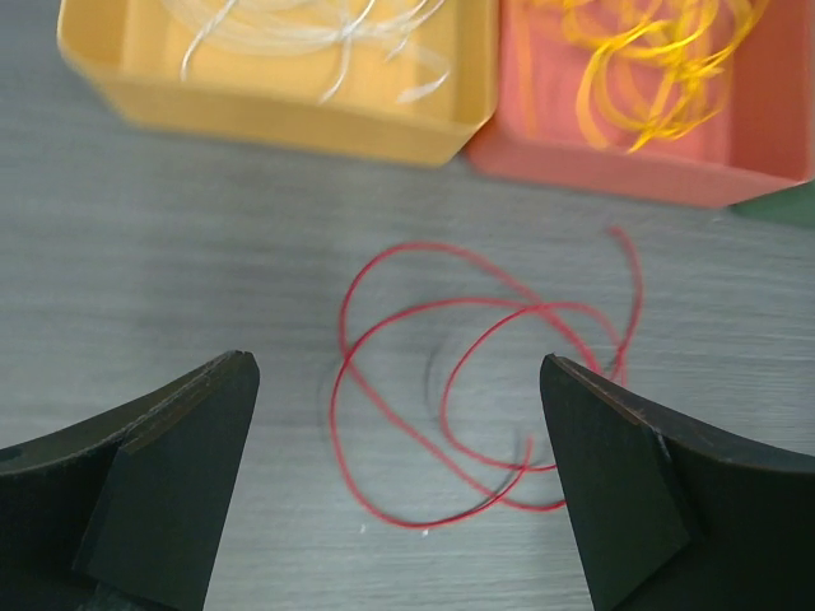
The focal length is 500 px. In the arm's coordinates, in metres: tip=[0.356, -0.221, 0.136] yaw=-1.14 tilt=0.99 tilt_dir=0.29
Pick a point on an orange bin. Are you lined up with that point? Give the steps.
Orange bin: at (751, 152)
Where the gripper would land if it went straight down: (349, 365)
Gap right in the image ≈ 0.241 m
Gap up in the image ≈ 0.129 m
Image right, in the arm's axes = (cos(yaw), sin(yaw)) = (cos(-1.14), sin(-1.14)) = (0.418, -0.909)
Image up, in the arm's axes = (-sin(yaw), cos(yaw)) = (0.909, 0.418)
Move = gap right × image right + gap up × image up = 0.241 × (0.418, -0.909) + 0.129 × (0.909, 0.418) = (0.218, -0.165) m
Target = tip + move = (0.356, -0.221) + (0.218, -0.165) = (0.574, -0.386) m
Distance to move = √(0.218² + (-0.165)²) = 0.273 m
Lined up (within 0.02 m)? 0.273 ≥ 0.02, so no
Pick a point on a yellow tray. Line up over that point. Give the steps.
Yellow tray: at (125, 45)
Where the gripper would land if it went straight down: (349, 365)
Gap right in the image ≈ -0.116 m
Gap up in the image ≈ 0.161 m
Image right, in the arm's axes = (cos(yaw), sin(yaw)) = (cos(-1.14), sin(-1.14)) = (0.418, -0.909)
Image up, in the arm's axes = (-sin(yaw), cos(yaw)) = (0.909, 0.418)
Move = gap right × image right + gap up × image up = -0.116 × (0.418, -0.909) + 0.161 × (0.909, 0.418) = (0.098, 0.173) m
Target = tip + move = (0.356, -0.221) + (0.098, 0.173) = (0.454, -0.048) m
Distance to move = √(0.098² + 0.173²) = 0.199 m
Lined up before moving (within 0.02 m)? 0.199 ≥ 0.02, so no
